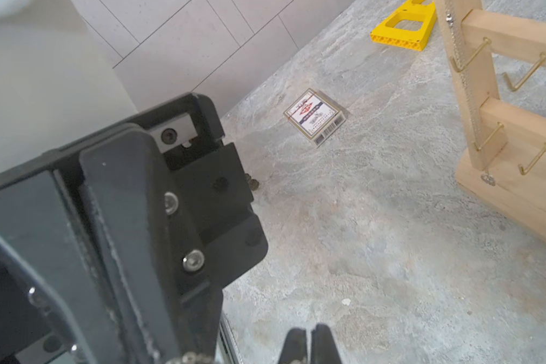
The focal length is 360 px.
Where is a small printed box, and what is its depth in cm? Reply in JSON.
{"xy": [317, 116], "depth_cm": 54.4}
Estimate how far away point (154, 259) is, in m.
0.084
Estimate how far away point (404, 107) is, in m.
0.496
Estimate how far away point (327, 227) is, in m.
0.446
